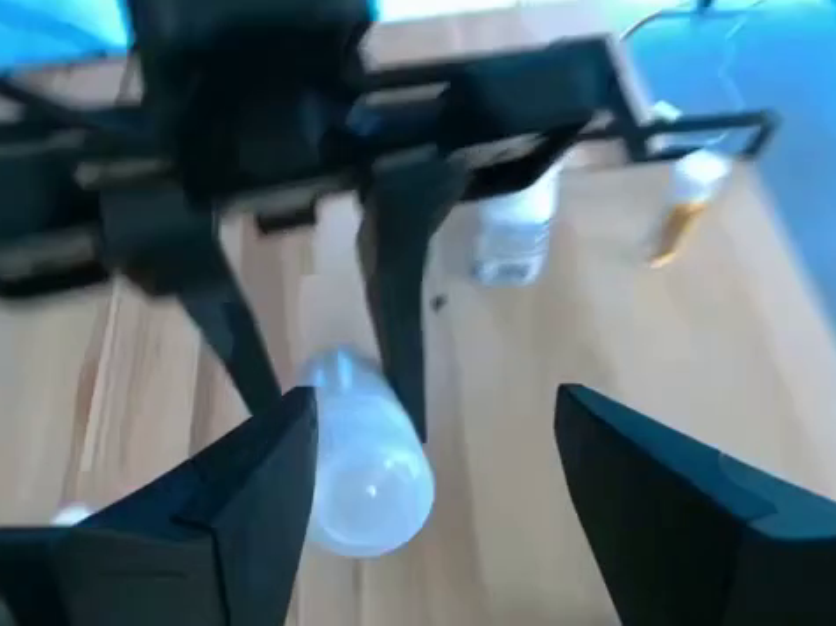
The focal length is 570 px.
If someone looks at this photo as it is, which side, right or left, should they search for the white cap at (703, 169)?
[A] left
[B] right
[B]
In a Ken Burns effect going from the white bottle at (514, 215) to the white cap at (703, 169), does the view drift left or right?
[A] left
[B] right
[B]
